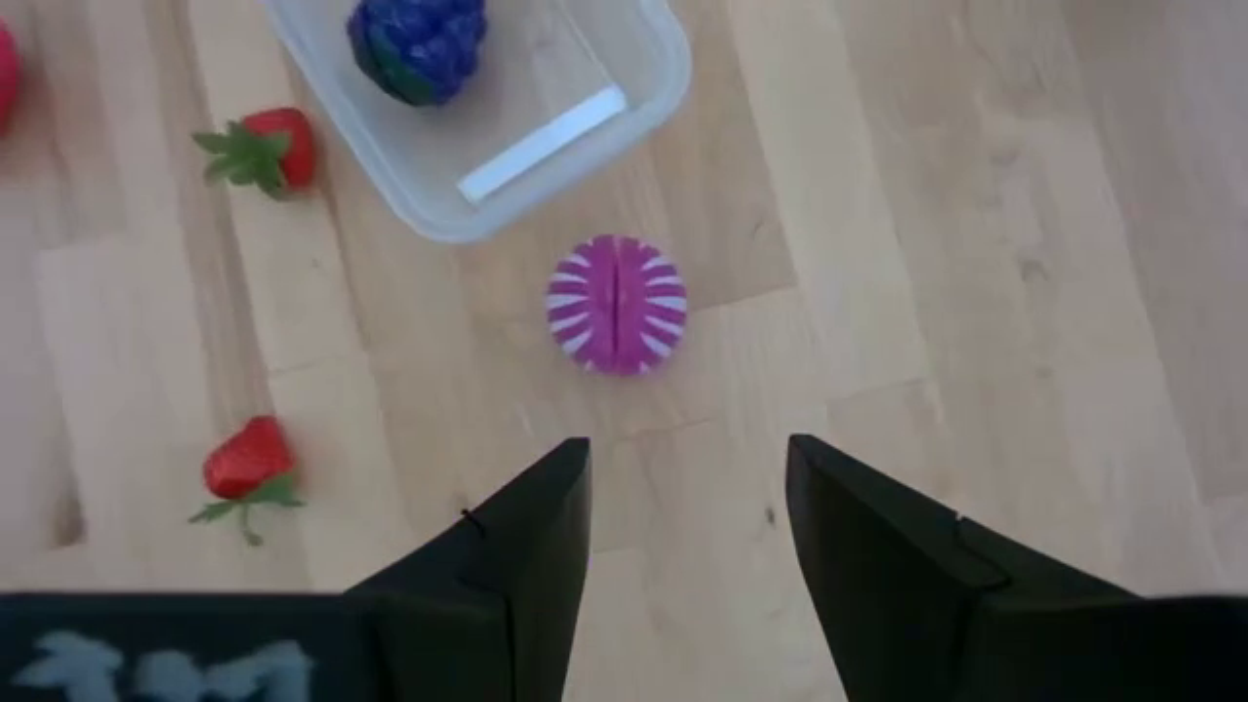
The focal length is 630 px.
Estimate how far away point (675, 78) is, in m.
0.222
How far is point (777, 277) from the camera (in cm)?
26.9
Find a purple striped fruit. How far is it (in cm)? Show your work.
Position in the image: (617, 301)
Opposite edges: (546, 306), (685, 306)
Span in pixels = 685 - 546 = 139 px
Physical span ≈ 5.2 cm
Distance from the camera = focal length × physical span / span in pixels = 630 × 5.2 / 139 = 23.6 cm
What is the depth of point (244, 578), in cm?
27.1
